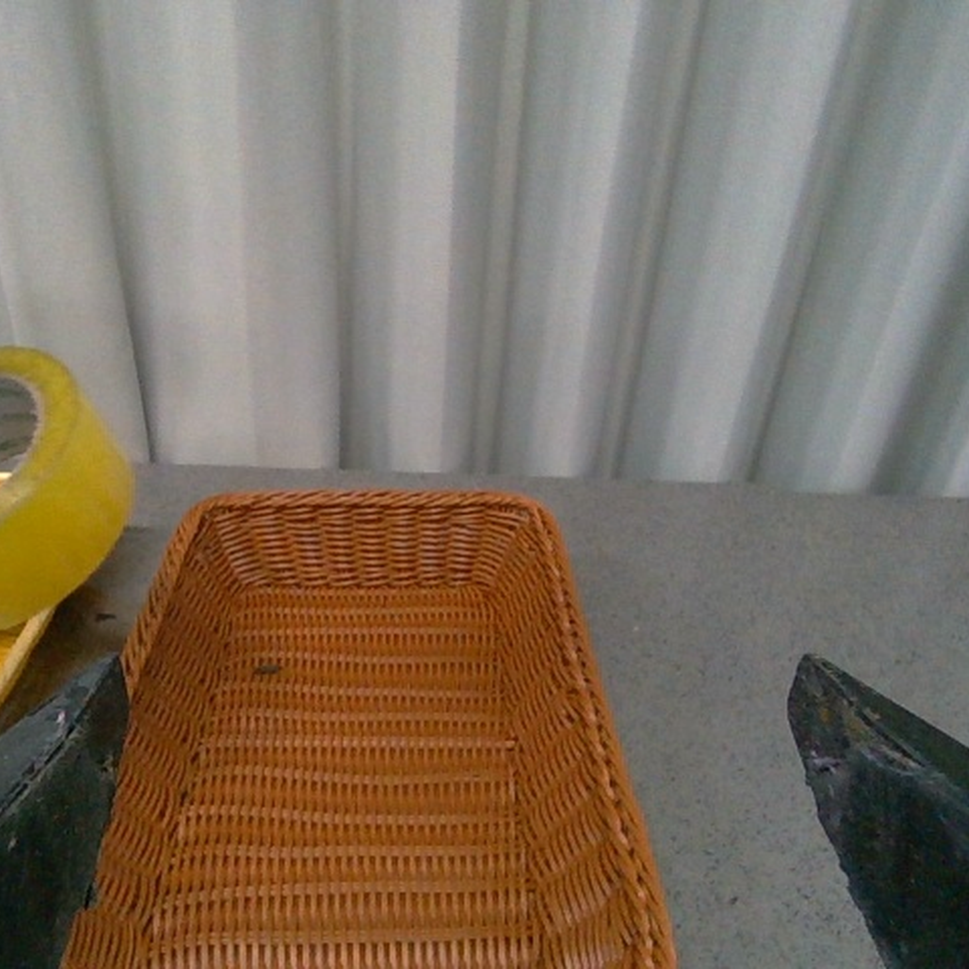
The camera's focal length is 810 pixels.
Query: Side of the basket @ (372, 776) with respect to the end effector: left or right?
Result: left
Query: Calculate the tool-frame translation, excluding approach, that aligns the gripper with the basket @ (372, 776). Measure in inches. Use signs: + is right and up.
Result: -0.4, -10.4
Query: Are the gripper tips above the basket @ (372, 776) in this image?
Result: yes
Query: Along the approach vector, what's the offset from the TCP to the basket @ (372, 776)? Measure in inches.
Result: 8.3
